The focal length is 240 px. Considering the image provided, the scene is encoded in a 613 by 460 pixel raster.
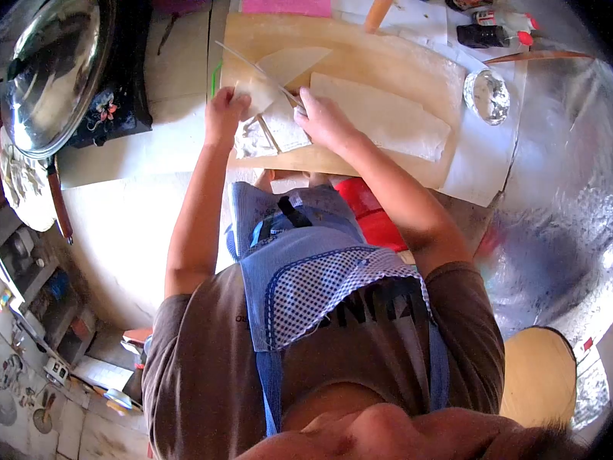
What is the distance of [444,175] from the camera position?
0.556 m

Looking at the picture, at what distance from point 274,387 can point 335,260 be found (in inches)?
5.96

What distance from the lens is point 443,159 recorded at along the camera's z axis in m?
0.527

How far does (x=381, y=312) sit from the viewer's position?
21.6cm

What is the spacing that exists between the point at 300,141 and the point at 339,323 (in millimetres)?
384

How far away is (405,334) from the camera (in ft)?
0.642

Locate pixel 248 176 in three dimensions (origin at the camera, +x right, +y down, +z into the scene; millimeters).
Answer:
(-326, -309, 1305)

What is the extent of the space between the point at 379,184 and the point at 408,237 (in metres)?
0.092

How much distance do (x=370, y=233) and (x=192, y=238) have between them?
562mm

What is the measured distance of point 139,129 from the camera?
1.338 ft

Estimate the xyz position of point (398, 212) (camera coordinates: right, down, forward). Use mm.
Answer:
(138, -27, 334)

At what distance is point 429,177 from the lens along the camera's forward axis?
1.837 ft

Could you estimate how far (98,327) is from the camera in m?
1.532

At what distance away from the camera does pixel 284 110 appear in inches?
17.20

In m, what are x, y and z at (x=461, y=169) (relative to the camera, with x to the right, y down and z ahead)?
(0.437, -0.174, 0.546)

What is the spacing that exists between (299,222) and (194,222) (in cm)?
23.8

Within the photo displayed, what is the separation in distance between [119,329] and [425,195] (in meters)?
2.539

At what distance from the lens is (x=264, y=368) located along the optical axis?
0.557 feet
